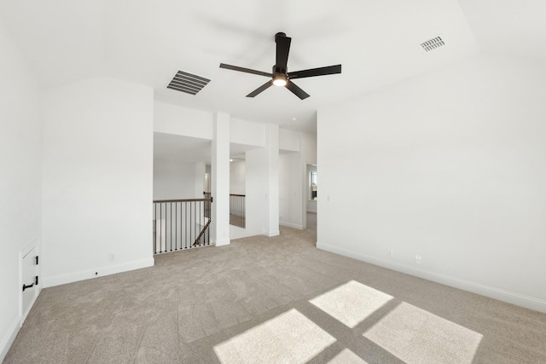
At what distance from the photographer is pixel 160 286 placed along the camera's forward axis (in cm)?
314

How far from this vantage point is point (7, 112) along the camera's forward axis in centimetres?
201

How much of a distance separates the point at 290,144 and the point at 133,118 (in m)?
4.48

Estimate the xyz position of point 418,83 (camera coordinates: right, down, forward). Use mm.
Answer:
(2301, -1552, 3506)

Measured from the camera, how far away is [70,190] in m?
3.30

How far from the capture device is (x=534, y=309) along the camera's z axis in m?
2.56

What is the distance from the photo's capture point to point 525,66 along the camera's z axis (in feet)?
8.71

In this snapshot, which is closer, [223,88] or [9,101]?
[9,101]

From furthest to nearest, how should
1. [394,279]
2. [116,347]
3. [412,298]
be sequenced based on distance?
1. [394,279]
2. [412,298]
3. [116,347]

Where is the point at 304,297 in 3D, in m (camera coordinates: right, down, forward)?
(0.40, 1.48, 2.85)

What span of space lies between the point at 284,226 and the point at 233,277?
442cm

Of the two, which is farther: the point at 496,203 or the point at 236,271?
the point at 236,271

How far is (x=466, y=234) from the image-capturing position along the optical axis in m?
3.06

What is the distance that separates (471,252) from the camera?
3.01 meters

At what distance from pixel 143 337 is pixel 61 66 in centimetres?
340

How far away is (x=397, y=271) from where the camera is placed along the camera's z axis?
3.71 m

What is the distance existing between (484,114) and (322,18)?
2489mm

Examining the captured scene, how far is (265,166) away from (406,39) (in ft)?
14.1

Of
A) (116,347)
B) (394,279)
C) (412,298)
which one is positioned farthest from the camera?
(394,279)

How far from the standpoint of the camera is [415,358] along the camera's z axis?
184cm

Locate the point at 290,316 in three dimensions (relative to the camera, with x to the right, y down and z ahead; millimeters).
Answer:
(192, 1477, 2428)

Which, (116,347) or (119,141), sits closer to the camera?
(116,347)

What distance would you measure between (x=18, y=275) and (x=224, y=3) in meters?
3.40
